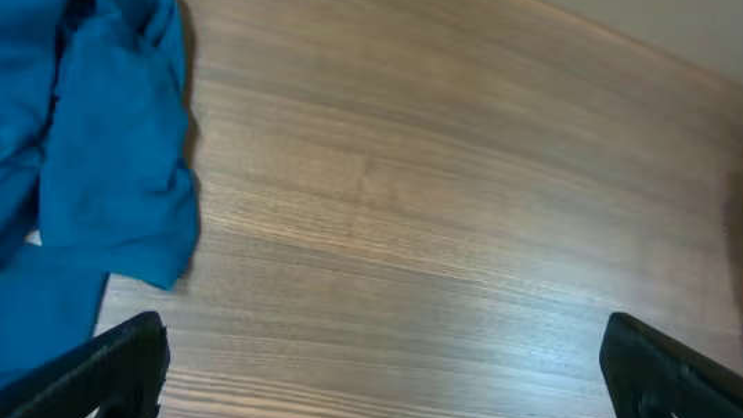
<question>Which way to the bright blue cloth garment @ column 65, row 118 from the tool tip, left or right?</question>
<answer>Left</answer>
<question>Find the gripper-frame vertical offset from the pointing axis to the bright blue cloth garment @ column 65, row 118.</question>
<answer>38 millimetres down</answer>
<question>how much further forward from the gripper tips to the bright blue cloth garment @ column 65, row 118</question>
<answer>~250 millimetres</answer>
